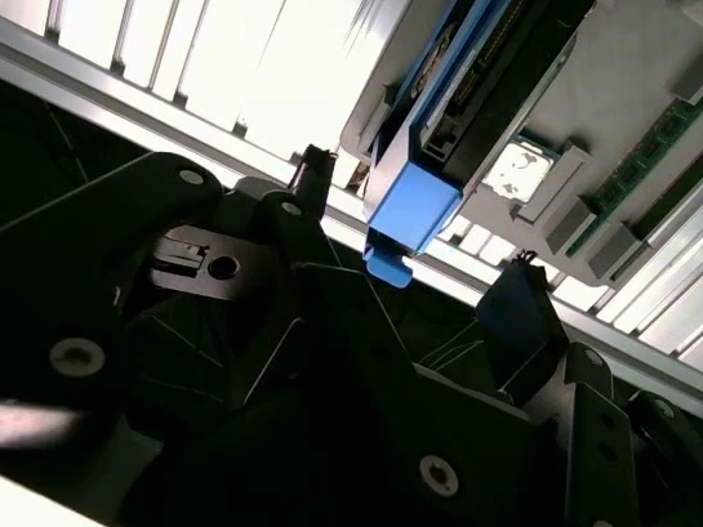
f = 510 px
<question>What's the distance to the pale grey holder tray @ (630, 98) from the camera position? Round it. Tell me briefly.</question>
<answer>In this image, the depth of the pale grey holder tray @ (630, 98) is roughly 28 centimeters.</answer>
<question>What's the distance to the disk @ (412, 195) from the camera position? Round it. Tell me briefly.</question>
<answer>In this image, the depth of the disk @ (412, 195) is roughly 16 centimeters.</answer>
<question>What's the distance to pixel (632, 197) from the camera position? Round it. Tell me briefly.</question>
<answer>In this image, the depth of pixel (632, 197) is roughly 31 centimeters.</answer>
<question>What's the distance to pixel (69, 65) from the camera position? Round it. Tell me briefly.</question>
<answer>In this image, the depth of pixel (69, 65) is roughly 31 centimeters.</answer>
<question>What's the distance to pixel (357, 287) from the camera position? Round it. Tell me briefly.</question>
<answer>In this image, the depth of pixel (357, 287) is roughly 9 centimeters.</answer>
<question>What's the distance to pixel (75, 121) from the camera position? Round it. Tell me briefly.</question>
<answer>In this image, the depth of pixel (75, 121) is roughly 118 centimeters.</answer>
